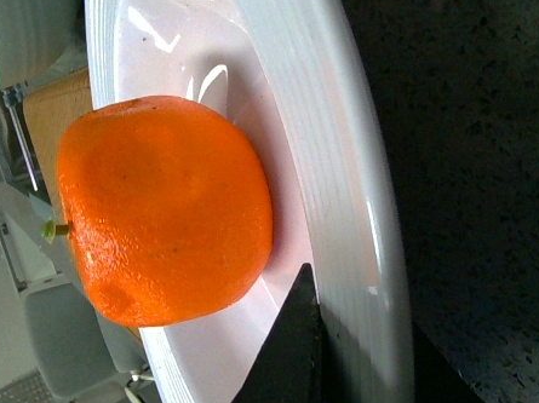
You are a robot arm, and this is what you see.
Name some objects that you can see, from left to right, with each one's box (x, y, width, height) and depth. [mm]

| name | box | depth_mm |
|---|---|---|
| wooden cutting board | [23, 69, 69, 151] | 362 |
| orange fruit | [57, 96, 216, 231] | 130 |

